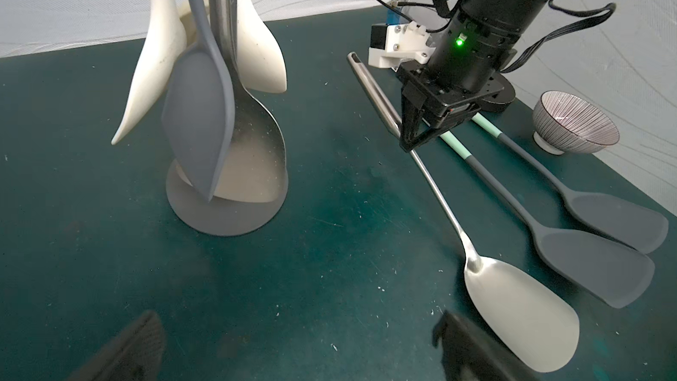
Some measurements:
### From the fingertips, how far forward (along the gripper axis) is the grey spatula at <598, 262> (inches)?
About 6.8 in

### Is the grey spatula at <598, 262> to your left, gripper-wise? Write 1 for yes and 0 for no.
0

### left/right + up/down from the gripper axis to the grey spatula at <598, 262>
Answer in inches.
12.7 in right, then 5.5 in down

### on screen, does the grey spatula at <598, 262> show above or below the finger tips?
Above

